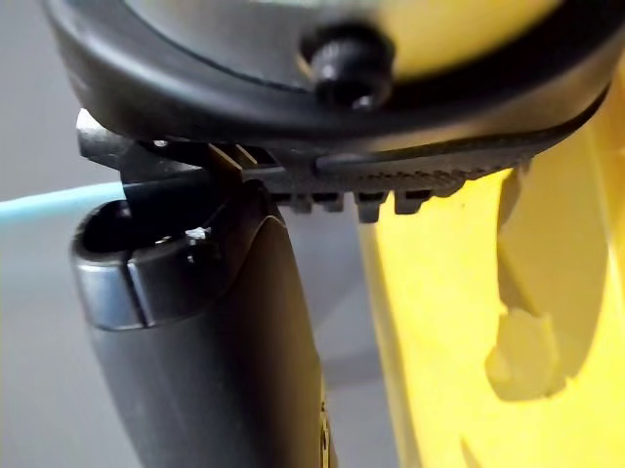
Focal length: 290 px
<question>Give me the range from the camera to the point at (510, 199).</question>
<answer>Looks like 87 mm.</answer>
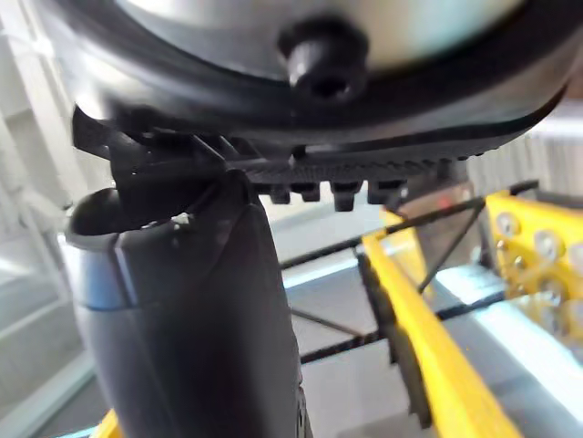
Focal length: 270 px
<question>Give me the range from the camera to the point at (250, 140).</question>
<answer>Looks like 63 mm.</answer>
